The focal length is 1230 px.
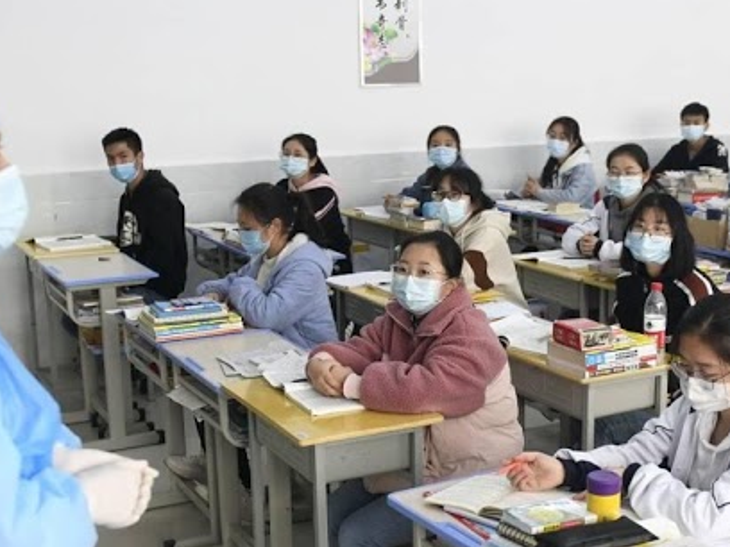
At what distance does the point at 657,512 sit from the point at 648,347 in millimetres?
1513

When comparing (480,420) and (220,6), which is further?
(220,6)

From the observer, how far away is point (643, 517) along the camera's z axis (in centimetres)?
273

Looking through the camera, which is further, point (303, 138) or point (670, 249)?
point (303, 138)

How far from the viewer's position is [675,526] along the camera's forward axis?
259 cm

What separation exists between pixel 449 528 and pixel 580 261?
3995mm

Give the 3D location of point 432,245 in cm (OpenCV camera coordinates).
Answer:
(21, -8, 379)

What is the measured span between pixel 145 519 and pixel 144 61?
373 cm

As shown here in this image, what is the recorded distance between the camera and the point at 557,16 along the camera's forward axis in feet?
30.2

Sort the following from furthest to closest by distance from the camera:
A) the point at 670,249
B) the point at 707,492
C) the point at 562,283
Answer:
the point at 562,283 > the point at 670,249 > the point at 707,492

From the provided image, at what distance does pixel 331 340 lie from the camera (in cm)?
494

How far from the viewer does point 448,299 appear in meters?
3.68

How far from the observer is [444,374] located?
11.5 ft

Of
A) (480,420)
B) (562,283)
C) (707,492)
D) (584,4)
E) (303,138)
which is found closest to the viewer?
(707,492)

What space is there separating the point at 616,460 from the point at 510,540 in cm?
65

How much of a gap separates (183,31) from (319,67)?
95 centimetres

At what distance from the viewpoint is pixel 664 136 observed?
978 centimetres

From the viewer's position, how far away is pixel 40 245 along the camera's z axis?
7015mm

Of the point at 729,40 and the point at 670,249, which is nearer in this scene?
the point at 670,249

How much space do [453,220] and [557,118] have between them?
2954 mm

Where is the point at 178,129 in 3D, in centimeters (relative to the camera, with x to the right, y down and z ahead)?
(-118, -91, 803)

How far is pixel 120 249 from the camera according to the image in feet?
22.7

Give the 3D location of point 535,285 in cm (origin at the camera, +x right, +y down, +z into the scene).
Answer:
(94, 7, 672)
